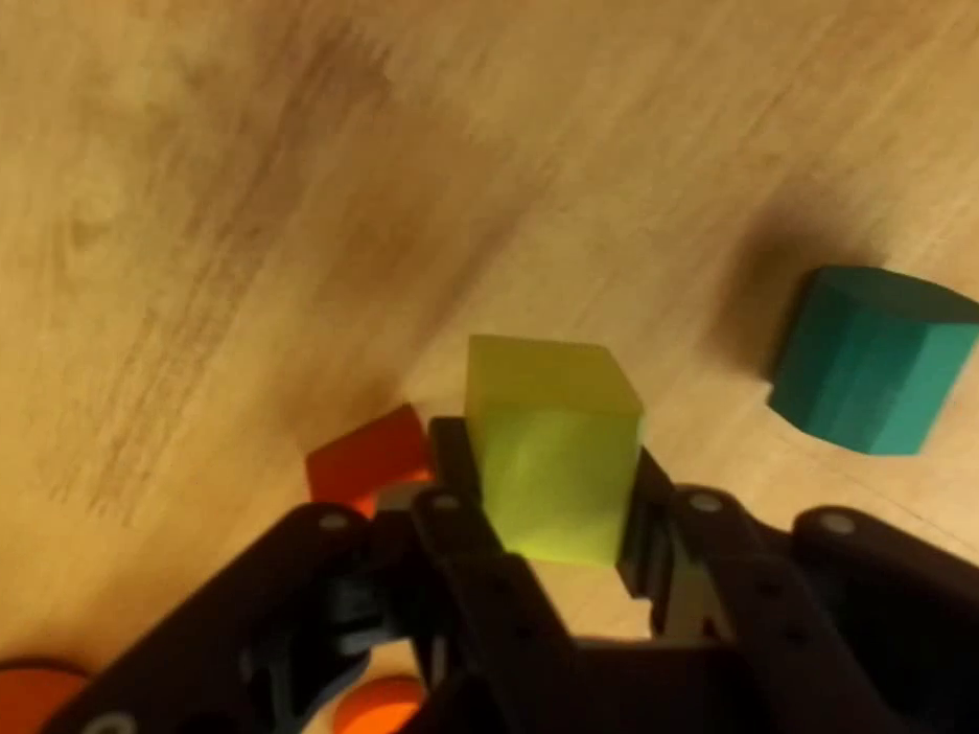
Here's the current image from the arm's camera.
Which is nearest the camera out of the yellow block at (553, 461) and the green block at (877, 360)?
The yellow block
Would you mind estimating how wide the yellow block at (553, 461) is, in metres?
0.031 m
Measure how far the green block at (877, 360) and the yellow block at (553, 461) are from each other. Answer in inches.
4.0 in
